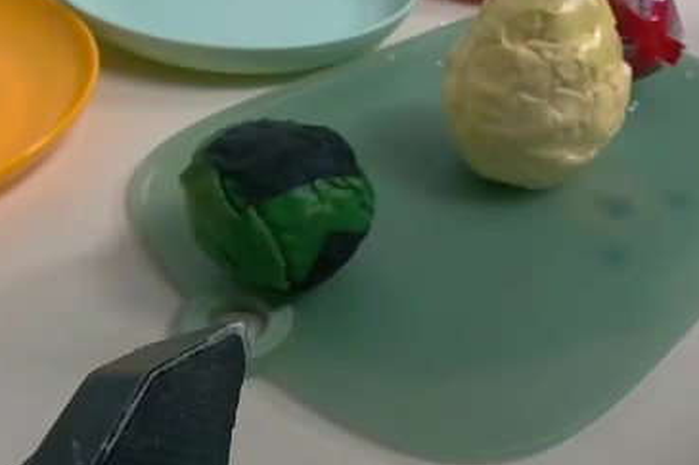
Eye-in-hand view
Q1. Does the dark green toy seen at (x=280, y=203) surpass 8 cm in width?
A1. no

